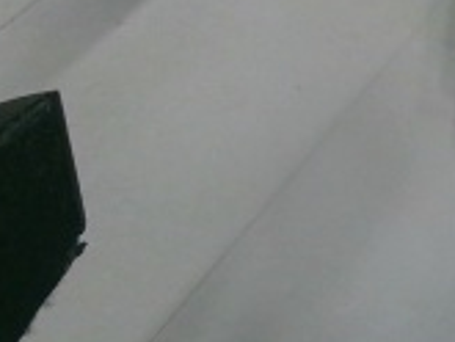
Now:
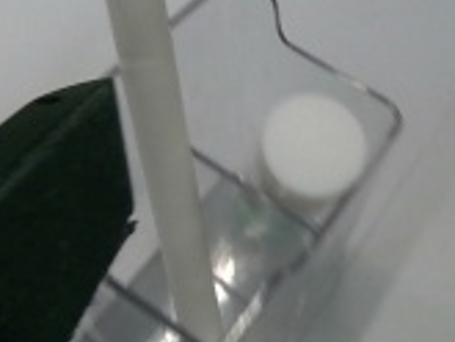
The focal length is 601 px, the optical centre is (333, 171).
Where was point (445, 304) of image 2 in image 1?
out of view
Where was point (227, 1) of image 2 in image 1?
out of view
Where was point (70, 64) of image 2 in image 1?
out of view
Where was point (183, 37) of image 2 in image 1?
out of view
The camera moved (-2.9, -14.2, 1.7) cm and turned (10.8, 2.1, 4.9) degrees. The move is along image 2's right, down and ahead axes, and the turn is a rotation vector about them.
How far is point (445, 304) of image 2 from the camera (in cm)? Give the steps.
Match in image 1: out of view, so can't triangulate
Depth by eye: about 23.1 cm
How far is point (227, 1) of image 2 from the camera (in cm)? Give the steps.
Match in image 1: out of view, so can't triangulate
Depth by eye: about 16.4 cm
